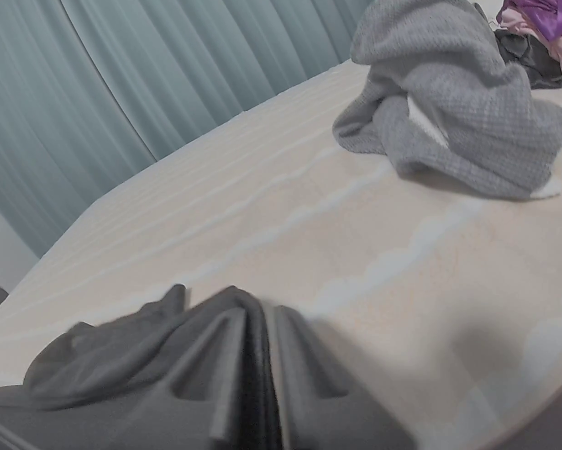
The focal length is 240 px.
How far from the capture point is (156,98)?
3.417 ft

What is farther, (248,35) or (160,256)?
(248,35)

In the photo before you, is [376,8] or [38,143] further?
[38,143]

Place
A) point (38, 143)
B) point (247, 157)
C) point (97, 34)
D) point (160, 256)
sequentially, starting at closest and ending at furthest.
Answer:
point (160, 256), point (247, 157), point (97, 34), point (38, 143)

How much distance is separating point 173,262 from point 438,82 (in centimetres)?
24.5

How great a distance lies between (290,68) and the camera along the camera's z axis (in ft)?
3.516

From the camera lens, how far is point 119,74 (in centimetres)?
92.5

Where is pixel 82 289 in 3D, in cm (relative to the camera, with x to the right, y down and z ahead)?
(-25.2, 9.4, 24.2)

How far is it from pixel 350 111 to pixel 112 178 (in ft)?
5.051

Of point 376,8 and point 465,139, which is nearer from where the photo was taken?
point 465,139

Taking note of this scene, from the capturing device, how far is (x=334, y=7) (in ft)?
3.080

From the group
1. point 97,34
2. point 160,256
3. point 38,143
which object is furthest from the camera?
point 38,143

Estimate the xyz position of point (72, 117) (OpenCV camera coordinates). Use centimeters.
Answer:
(-124.4, -60.6, 98.7)

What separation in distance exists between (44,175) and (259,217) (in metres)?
1.901

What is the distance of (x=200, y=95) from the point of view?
107.9cm

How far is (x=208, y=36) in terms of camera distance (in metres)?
0.915

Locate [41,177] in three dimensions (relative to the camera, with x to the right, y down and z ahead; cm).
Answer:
(-169.2, -27.6, 114.6)

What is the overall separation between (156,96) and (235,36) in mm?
529

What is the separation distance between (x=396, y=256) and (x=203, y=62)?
4.216 ft

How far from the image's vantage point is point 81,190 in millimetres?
1260

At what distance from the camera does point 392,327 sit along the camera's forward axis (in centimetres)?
9.3

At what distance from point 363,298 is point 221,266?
103 millimetres

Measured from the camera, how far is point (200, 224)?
0.242 m
